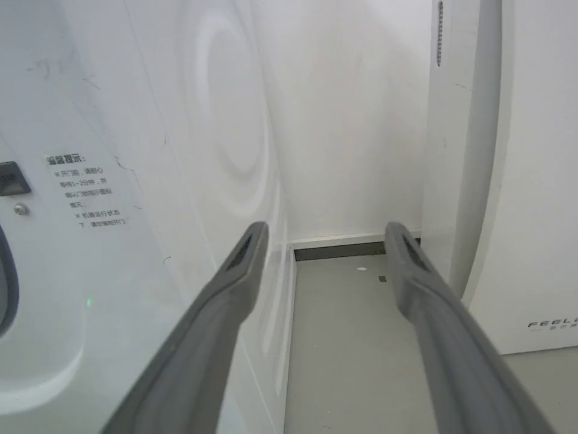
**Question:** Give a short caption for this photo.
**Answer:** A two-fingered gripper points into a narrow gap between white appliances on a grey floor.

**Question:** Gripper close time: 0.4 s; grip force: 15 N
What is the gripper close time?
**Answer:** The gripper close time is 0.4 s.

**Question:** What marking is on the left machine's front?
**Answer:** It has several lines of small dark Chinese text printed on it.

**Question:** need distance the point at (569, 181) to pixel (458, 32)
Report lengths in cm. Tell me briefly.
**Answer:** About 22.0 centimeters.

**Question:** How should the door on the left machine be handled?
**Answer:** Gently, without forcing it open

